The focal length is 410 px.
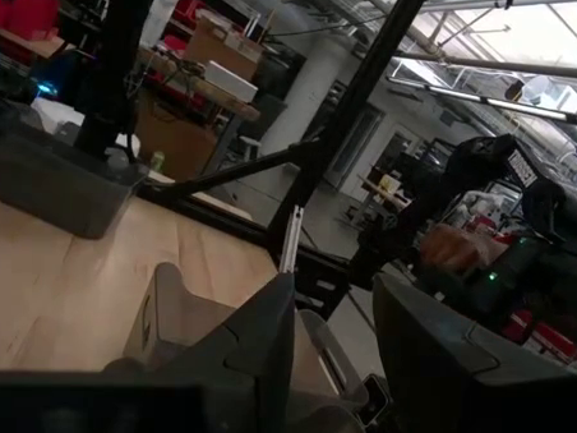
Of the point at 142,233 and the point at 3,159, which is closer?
the point at 3,159

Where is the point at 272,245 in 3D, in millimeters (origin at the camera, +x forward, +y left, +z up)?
(798, 30, -57)

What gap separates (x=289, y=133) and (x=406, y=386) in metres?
5.239

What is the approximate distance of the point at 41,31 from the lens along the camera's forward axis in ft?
7.738

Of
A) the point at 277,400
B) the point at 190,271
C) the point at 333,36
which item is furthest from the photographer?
the point at 333,36

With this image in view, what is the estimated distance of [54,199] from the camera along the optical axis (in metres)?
0.491

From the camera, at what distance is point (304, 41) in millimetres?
5117

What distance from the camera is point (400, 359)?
8.4 centimetres

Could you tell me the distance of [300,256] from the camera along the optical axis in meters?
0.822

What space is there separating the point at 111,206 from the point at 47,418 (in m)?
0.514

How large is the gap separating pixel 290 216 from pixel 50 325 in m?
0.488

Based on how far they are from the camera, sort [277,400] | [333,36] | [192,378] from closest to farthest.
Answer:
[192,378] → [277,400] → [333,36]

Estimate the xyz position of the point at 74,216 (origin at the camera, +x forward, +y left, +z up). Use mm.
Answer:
(500, 255, 0)

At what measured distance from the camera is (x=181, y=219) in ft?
2.382

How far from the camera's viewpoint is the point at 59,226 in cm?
50.3

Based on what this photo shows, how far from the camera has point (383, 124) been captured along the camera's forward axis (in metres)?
5.119

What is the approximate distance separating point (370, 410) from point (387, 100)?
5.120m

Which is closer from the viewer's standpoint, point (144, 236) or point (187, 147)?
point (144, 236)

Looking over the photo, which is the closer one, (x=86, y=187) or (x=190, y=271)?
(x=86, y=187)

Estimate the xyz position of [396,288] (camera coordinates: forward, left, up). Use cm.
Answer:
(9.3, -2.5, -1.6)

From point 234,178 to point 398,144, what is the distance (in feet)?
15.309

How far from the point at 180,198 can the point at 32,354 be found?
1.447 ft

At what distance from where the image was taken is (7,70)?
123.37 inches
